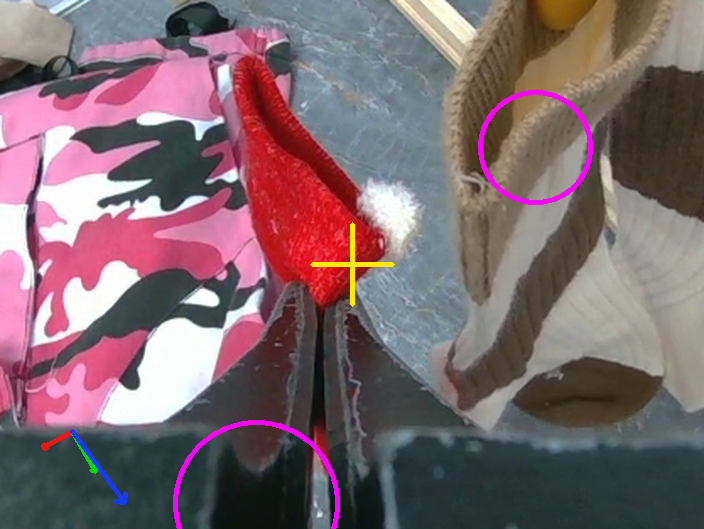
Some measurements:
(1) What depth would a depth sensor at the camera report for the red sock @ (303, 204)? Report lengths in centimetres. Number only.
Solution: 14.1
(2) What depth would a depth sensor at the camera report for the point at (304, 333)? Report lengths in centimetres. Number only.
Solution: 11.2
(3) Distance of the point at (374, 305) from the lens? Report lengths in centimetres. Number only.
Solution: 42.5
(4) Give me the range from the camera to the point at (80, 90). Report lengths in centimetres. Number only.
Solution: 48.4
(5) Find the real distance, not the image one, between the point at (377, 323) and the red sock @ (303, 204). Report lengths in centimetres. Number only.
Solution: 28.4
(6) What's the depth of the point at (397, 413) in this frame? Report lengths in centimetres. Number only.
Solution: 8.3
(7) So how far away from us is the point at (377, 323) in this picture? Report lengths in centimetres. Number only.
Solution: 42.0
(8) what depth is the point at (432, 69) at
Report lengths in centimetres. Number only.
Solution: 48.1
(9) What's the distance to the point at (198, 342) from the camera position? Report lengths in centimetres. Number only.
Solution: 41.1
